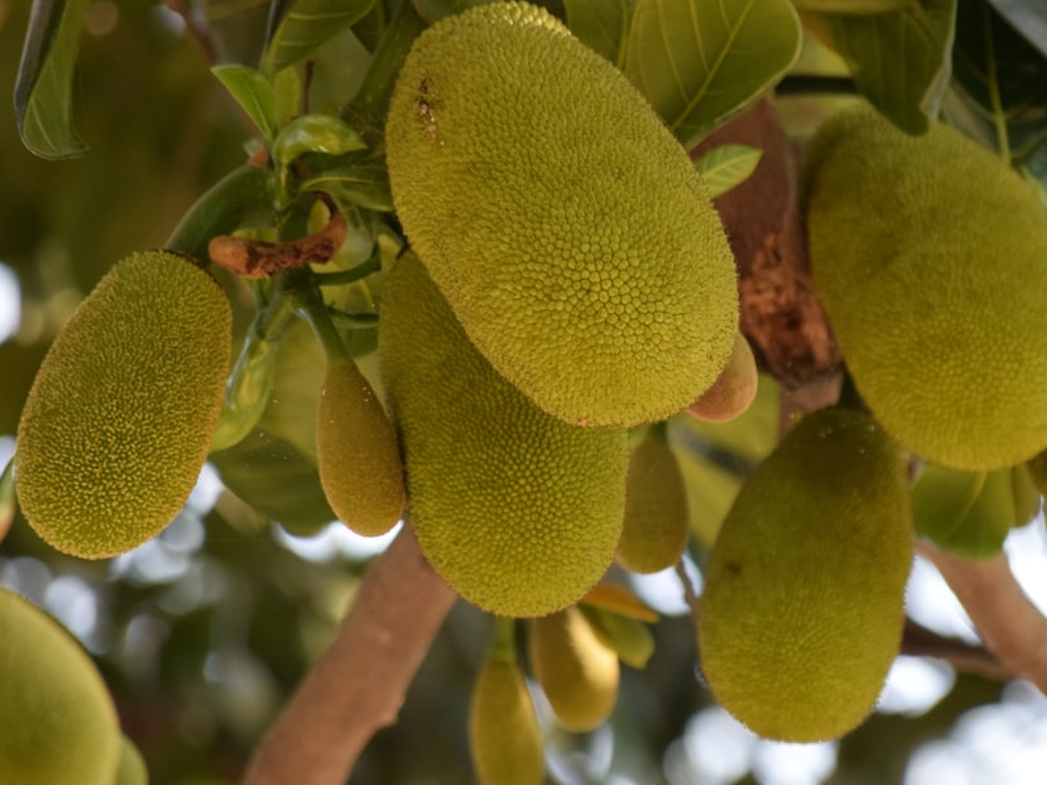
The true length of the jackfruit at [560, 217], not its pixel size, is 0.24 metres.
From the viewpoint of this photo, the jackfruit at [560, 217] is 1.33 metres away.
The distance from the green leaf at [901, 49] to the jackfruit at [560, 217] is 0.48 metres.
